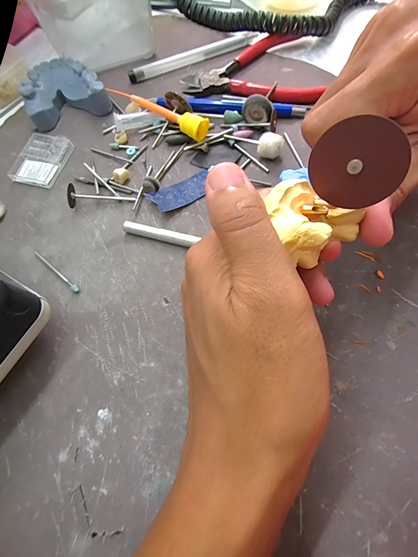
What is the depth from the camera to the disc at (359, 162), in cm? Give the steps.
Opposite edges: (308, 161), (411, 161)
Real size across the line of sight ≈ 3.7 cm
Apparent size = 411 - 308 = 103 px
Focal length ≈ 280 px
Distance from the camera = focal length · real size / apparent size = 280 · 3.7 / 103 = 10.1 cm
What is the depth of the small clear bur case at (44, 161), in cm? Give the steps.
Opposite edges: (56, 136), (27, 184)
Real size across the line of sight ≈ 4.5 cm
Apparent size = √((56 - 27)² + (184 - 136)²) = 56 px
Distance from the camera = focal length · real size / apparent size = 280 · 4.5 / 56 = 22.5 cm
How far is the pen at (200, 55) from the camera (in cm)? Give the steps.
Opposite edges: (129, 78), (257, 35)
Real size across the line of sight ≈ 12.4 cm
Apparent size = √((257 - 129)² + (78 - 35)²) = 135 px
Distance from the camera = focal length · real size / apparent size = 280 · 12.4 / 135 = 25.7 cm
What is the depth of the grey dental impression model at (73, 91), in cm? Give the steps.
Opposite edges: (24, 108), (104, 85)
Real size across the line of sight ≈ 7.0 cm
Apparent size = √((104 - 24)² + (108 - 85)²) = 83 px
Distance from the camera = focal length · real size / apparent size = 280 · 7.0 / 83 = 23.6 cm
